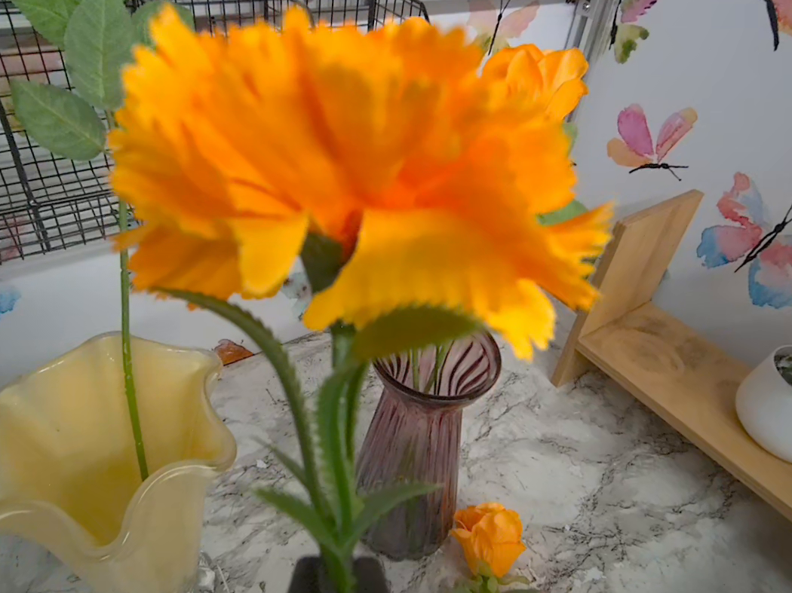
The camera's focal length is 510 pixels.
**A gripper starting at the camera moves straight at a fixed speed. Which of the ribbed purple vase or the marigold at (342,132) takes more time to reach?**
the ribbed purple vase

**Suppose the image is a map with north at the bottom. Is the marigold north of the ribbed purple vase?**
no

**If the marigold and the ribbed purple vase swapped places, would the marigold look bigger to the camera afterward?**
no

